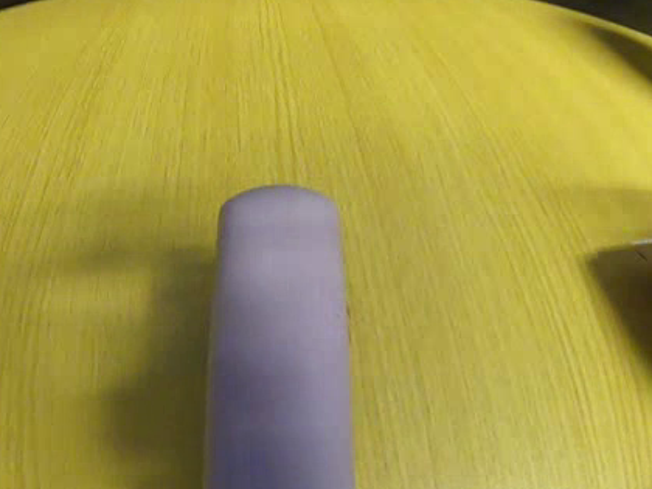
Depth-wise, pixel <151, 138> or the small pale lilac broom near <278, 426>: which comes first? small pale lilac broom near <278, 426>
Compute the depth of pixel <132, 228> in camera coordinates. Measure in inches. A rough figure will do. 9
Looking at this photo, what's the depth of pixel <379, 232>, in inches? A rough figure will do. 10
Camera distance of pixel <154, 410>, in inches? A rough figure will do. 7
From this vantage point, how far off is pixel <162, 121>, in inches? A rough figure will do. 11
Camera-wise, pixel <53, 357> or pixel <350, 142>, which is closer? pixel <53, 357>
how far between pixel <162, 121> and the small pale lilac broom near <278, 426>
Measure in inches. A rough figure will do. 10
